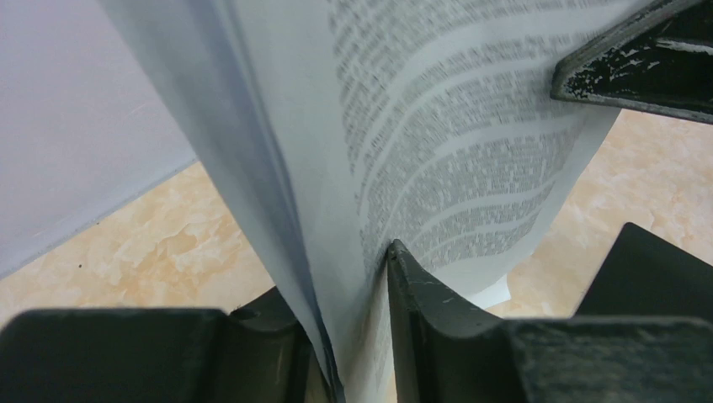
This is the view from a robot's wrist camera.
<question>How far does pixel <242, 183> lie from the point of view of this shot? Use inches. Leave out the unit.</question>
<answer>2.9</answer>
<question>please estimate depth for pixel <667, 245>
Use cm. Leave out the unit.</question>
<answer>34.0</answer>
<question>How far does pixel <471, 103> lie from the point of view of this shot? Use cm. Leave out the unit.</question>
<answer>13.4</answer>
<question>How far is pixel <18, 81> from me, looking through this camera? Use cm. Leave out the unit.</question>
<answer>27.6</answer>
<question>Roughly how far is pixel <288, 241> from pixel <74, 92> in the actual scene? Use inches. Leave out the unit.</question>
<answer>12.9</answer>
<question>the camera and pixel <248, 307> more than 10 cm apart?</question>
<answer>no</answer>
